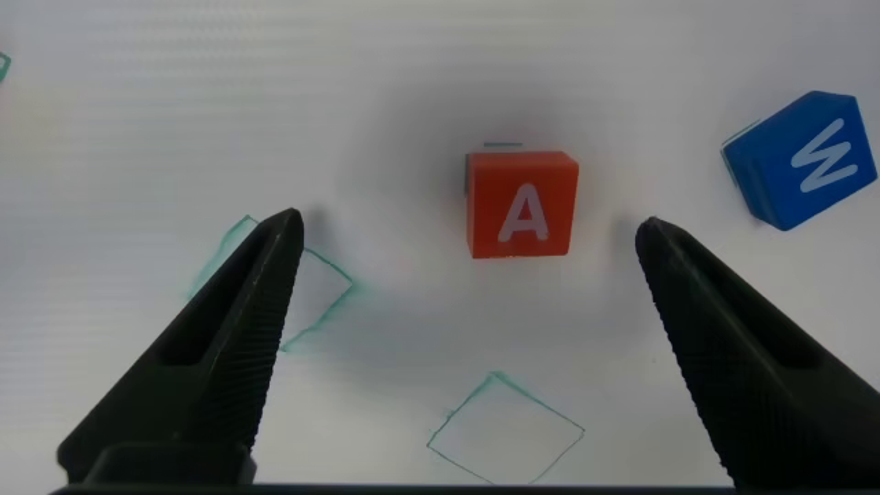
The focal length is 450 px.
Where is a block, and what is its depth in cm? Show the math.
Pixel: (799, 160)
Edges: (778, 111), (831, 205)
Size in the image = √((831 − 778)² + (205 − 111)²) = 108 px
True size ≈ 3.3 cm
Depth = focal length × true size / size in the image = 450 × 3.3 / 108 = 13.8 cm
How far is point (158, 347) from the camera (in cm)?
8.0
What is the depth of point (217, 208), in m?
0.138
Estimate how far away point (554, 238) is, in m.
0.133
